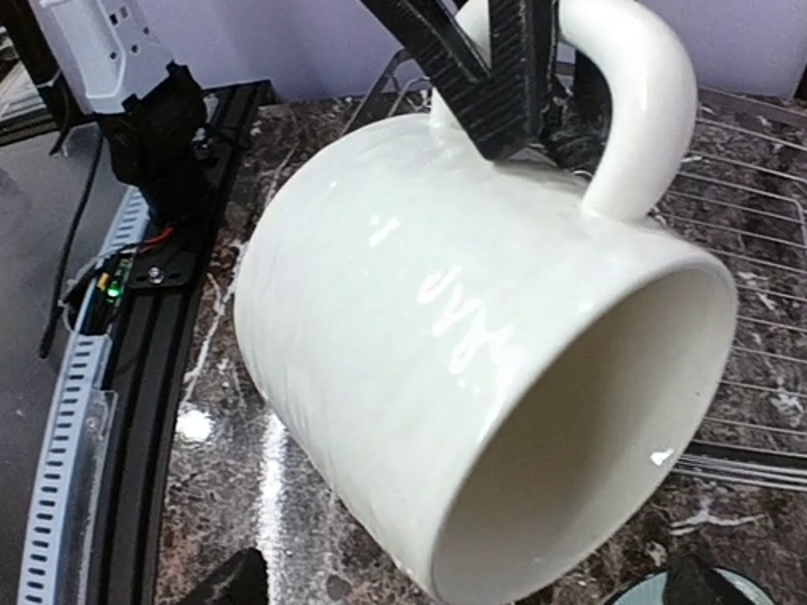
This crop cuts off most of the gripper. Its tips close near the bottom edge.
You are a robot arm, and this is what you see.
**Gripper pointing at the mug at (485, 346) with under 20 mm of offset from its axis?**
Nope.

**Project the fingertip-to-mug vector onto the approach axis: how long is it (mm)? Roughly is fine. Number only.**
8

